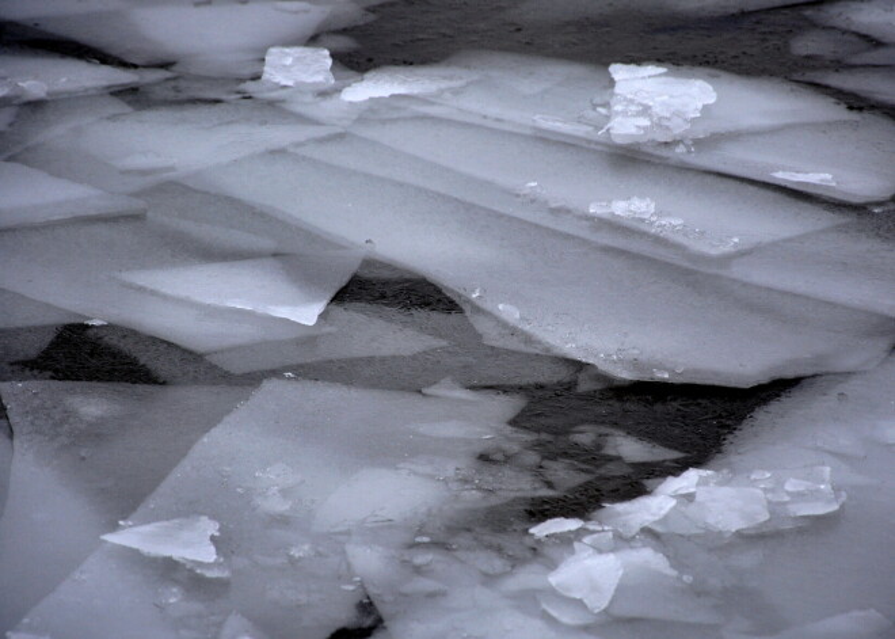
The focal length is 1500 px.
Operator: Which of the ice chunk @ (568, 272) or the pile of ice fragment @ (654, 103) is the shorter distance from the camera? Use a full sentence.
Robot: Between the ice chunk @ (568, 272) and the pile of ice fragment @ (654, 103), the one closer to the camera is the ice chunk.
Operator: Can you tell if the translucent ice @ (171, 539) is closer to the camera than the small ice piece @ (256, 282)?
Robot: yes
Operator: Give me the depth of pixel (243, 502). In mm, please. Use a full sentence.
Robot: In camera coordinates, pixel (243, 502) has a depth of 3078 millimetres.
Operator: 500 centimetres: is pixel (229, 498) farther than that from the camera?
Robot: no
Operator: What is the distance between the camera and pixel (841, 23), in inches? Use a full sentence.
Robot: In camera coordinates, pixel (841, 23) has a depth of 204.1 inches.
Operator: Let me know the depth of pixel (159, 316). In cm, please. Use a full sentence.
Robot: Relative to the camera, pixel (159, 316) sits at a depth of 360.2 centimetres.
